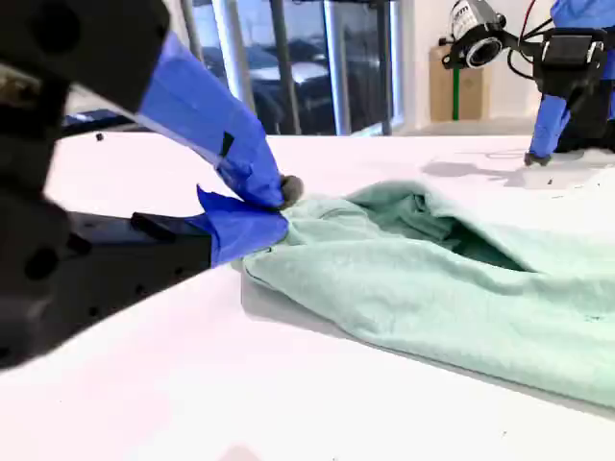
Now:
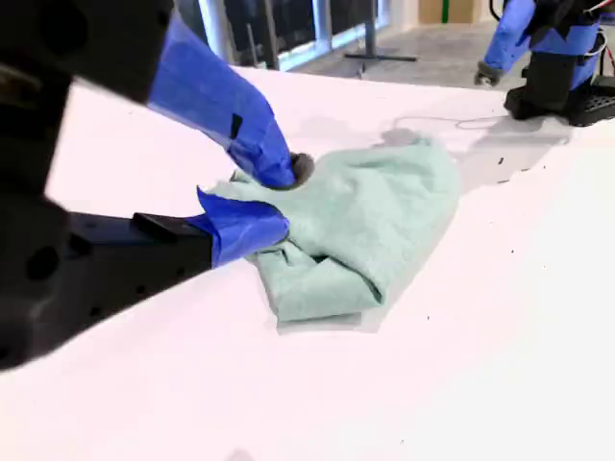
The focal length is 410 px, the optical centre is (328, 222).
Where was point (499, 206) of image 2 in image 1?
[559, 215]
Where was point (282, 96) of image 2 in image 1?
[314, 159]
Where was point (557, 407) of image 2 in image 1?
out of view
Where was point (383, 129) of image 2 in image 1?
[416, 172]
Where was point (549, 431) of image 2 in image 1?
out of view
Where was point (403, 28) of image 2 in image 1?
[416, 126]
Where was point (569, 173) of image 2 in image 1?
out of view
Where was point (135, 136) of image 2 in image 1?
[176, 190]
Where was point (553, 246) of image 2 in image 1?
out of view
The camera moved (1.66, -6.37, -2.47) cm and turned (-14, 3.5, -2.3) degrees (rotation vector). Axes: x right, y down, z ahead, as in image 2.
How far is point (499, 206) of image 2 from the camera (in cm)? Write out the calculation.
Same point in image 1: (559, 215)
Lens distortion: small
Without the rotation = (559, 215) rotated by (14, -3.5, 2.3) degrees = (536, 123)
Disparity in y = 123 − 206 = -83 px
Pixels from centre = 123 − 222 = -99 px
Depth = (focal length × move down − pixels from centre × move ahead) / disparity = (410 × (-6.37) − (-99) × (-2.47)) / (-83) = (-2611.7 − 244.53) / (-83) = -2856.23 / (-83) = 34.4 cm
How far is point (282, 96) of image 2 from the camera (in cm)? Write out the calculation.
Same point in image 1: (314, 159)
Lens distortion: too large to triangulate
Depth by eye ≈ 70.6 cm
